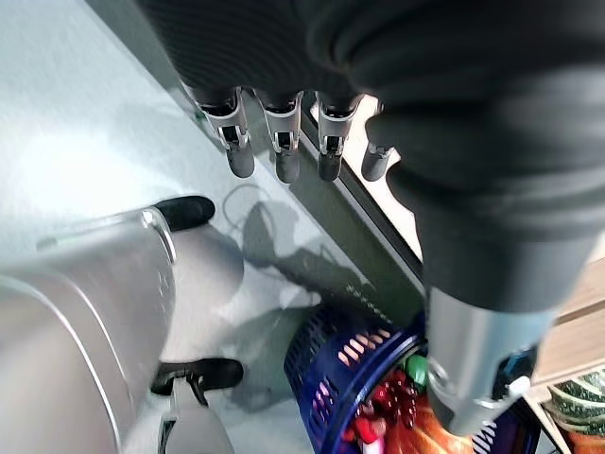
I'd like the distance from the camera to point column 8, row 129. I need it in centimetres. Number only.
51.7
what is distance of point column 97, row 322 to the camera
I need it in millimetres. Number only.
147
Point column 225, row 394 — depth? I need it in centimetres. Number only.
70.3
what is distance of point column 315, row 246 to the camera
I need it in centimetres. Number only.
73.1
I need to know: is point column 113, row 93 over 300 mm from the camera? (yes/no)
Yes.
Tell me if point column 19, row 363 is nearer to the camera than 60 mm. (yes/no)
No.
